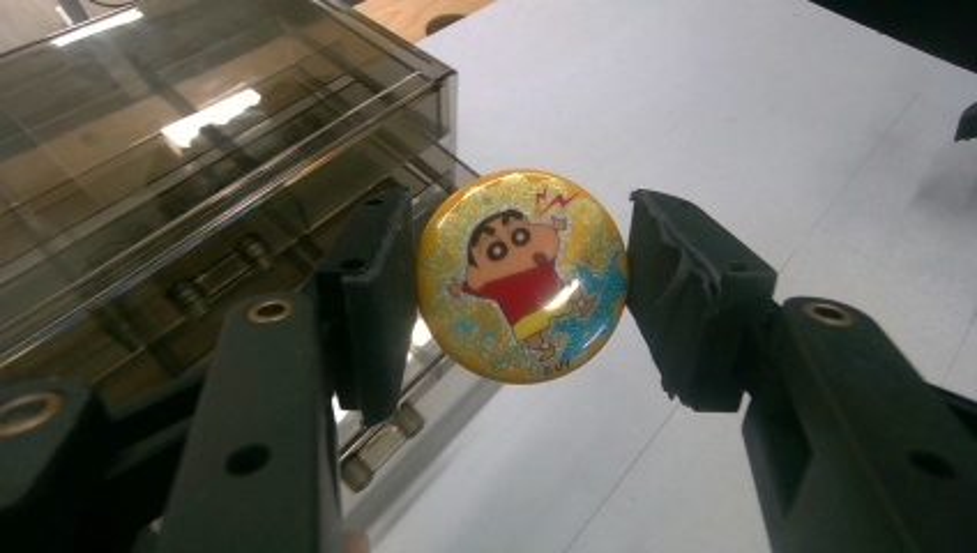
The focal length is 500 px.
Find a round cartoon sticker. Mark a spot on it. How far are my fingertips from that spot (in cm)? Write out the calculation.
Where the fingertips would meet: at (510, 255), depth ≈ 10.8 cm
Round cartoon sticker: at (519, 256), depth ≈ 9.2 cm
Forward = object depth - fingertip depth = 9.2 - 10.8 = -1.6 cm
Right of the fingertips ≈ 0.1 cm
Down from the fingertips ≈ 0.1 cm
Total distance = sqrt(forward^2 + right^2 + down^2) = sqrt((-1.6)^2 + 0.1^2 + 0.1^2) = 1.6 cm
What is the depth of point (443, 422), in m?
0.23
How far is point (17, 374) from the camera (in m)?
0.14
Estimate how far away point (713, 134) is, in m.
0.35
